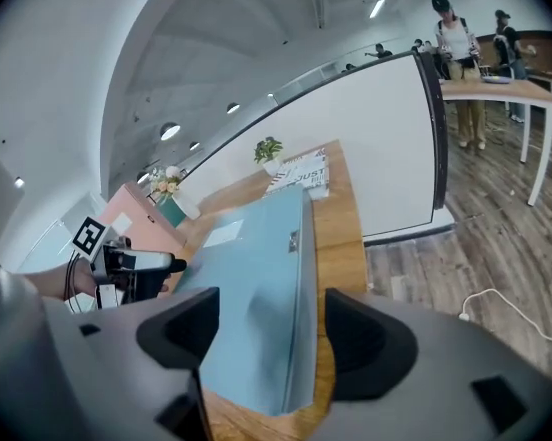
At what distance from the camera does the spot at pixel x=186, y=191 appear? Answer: 1115 mm
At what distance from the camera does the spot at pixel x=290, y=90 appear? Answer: 4350 mm
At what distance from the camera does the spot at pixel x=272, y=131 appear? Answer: 641 mm
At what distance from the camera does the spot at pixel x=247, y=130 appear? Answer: 666 mm
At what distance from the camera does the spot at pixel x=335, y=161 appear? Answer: 425 mm
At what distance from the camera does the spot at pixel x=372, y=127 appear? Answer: 502 mm
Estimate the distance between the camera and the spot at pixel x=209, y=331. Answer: 69 mm
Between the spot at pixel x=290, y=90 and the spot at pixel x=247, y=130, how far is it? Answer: 5641 mm
